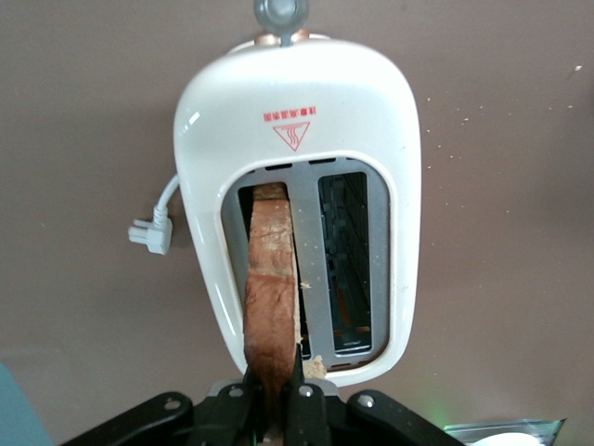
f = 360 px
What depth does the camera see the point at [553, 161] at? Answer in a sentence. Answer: The depth is 0.358 m.
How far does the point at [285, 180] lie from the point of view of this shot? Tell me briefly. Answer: Estimated at 0.181 m.
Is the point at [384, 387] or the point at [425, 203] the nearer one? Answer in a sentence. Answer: The nearer one is the point at [425, 203].
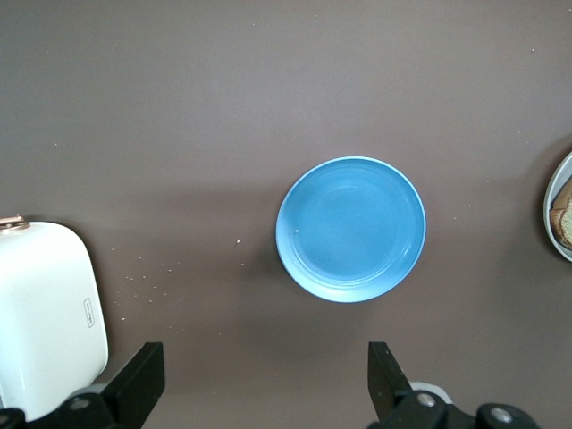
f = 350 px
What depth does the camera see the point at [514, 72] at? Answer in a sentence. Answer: The depth is 0.446 m.
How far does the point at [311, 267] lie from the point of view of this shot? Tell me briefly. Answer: Estimated at 0.479 m.
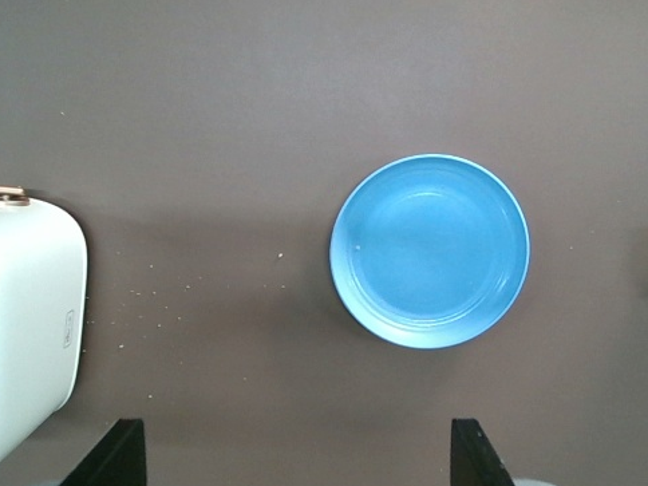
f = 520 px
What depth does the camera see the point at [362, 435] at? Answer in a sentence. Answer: The depth is 0.582 m.
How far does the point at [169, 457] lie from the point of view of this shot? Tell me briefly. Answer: Estimated at 0.587 m.
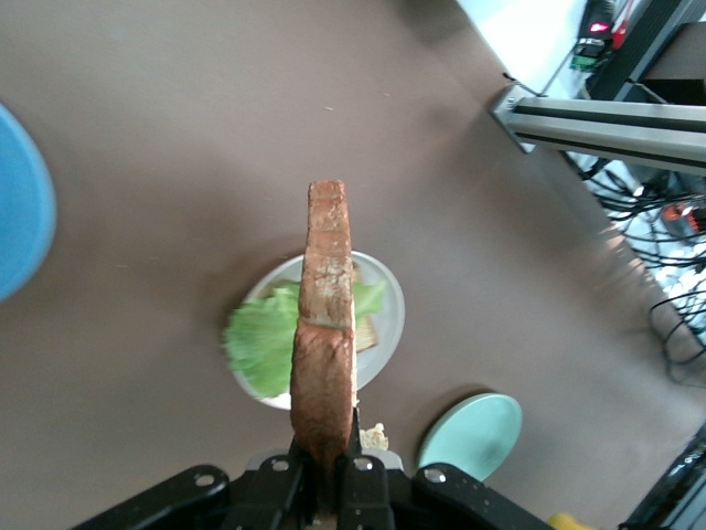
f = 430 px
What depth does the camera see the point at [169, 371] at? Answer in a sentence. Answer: The depth is 0.438 m.
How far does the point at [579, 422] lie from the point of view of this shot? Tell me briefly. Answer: Estimated at 0.875 m.
